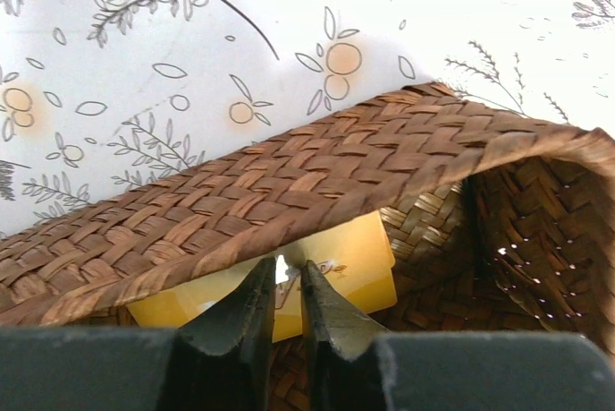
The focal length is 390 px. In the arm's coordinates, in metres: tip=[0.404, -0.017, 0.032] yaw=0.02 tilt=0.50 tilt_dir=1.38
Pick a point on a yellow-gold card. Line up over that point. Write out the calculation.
Yellow-gold card: at (349, 252)
Spot straight below the gripper: (286, 267)
Error right in the image ≈ 0.024 m
Error up in the image ≈ 0.006 m
Image right, in the arm's axes = (cos(yaw), sin(yaw)) = (cos(0.02), sin(0.02)) = (1.000, 0.020)
Image up, in the arm's axes = (-sin(yaw), cos(yaw)) = (-0.020, 1.000)
Move = error right × image right + error up × image up = 0.024 × (1.000, 0.020) + 0.006 × (-0.020, 1.000) = (0.024, 0.006) m
Target = tip + move = (0.404, -0.017) + (0.024, 0.006) = (0.428, -0.011) m
Length of the move = √(0.024² + 0.006²) = 0.025 m
Lined up to begin with (within 0.02 m)? 0.025 ≥ 0.02, so no
